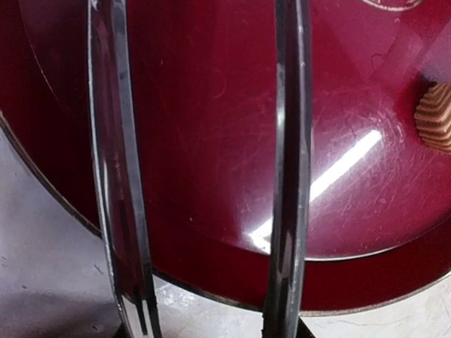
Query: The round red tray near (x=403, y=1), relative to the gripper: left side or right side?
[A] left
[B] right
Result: [B]
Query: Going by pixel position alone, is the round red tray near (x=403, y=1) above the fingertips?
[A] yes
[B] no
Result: [A]
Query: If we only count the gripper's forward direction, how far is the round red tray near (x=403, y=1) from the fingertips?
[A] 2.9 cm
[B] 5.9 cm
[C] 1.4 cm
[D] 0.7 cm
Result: [B]
